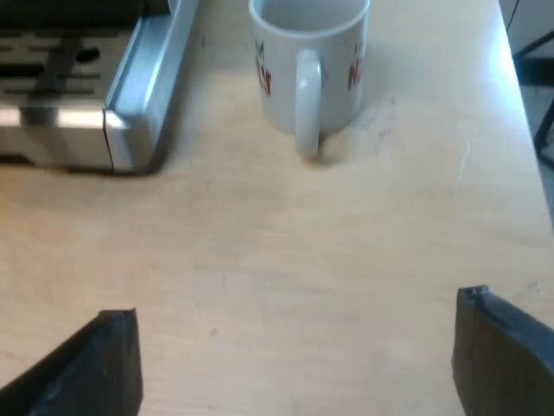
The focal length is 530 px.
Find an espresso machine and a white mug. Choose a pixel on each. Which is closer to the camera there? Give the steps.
Espresso machine: pixel (89, 67), depth ≈ 38.4 cm
White mug: pixel (310, 42), depth ≈ 33.6 cm
Comparison: 33.6 < 38.4
Closer to the camera: white mug
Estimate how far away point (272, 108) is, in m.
0.397
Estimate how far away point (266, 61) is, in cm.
36.2
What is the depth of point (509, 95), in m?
0.423
